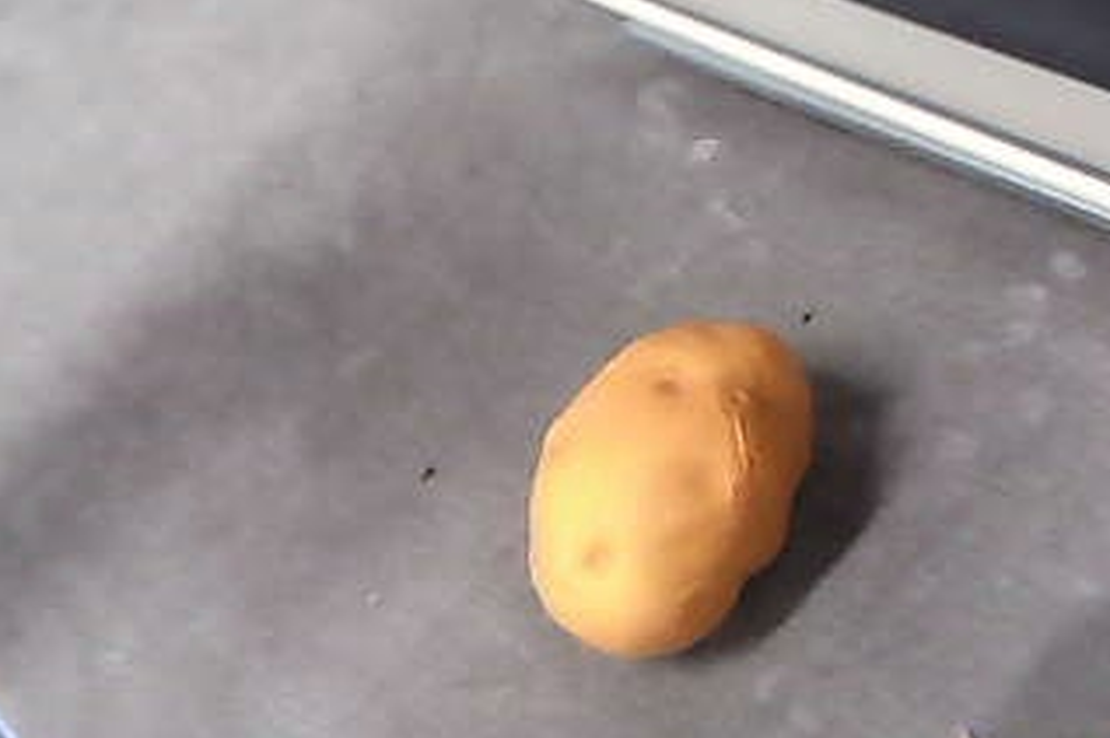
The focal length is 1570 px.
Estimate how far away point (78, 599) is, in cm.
53.2
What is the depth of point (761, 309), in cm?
46.5
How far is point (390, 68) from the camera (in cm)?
60.0
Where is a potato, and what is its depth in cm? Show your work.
Pixel: (674, 463)
Edges: (558, 618), (783, 345)
Size in pixels = √((783 - 558)² + (618 - 345)²) = 354 px
Real size ≈ 9.0 cm
Depth = focal length · real size / size in pixels = 1570 · 9.0 / 354 = 39.9 cm
